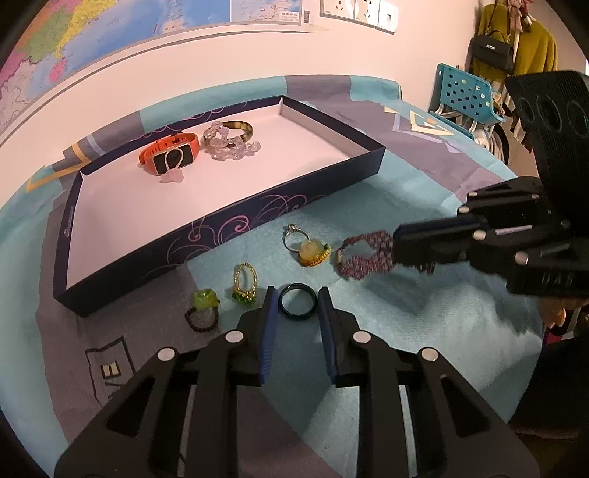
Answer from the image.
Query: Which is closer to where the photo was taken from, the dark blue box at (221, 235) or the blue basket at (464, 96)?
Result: The dark blue box.
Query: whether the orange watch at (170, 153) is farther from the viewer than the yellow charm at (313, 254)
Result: Yes.
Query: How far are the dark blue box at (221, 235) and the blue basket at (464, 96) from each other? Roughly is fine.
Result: Around 0.92 meters.
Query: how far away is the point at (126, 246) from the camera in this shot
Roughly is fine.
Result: Around 0.14 meters.
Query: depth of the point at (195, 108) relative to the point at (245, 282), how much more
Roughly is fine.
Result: Around 0.15 meters.
